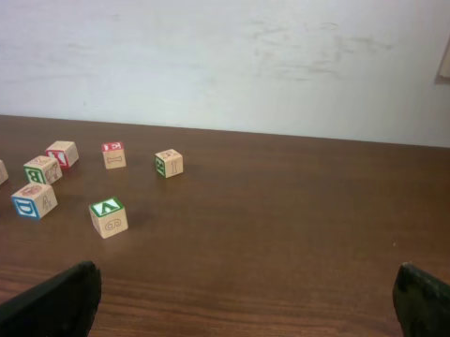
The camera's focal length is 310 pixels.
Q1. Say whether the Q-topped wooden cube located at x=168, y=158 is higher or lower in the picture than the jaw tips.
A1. Higher.

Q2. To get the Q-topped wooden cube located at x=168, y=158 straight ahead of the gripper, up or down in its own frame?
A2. Down.

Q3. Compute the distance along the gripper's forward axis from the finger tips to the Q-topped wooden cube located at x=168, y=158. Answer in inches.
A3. 13.4 inches.

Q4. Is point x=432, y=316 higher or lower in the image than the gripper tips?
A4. Lower.

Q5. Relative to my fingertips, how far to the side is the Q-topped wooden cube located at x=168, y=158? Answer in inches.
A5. 4.6 inches to the left.

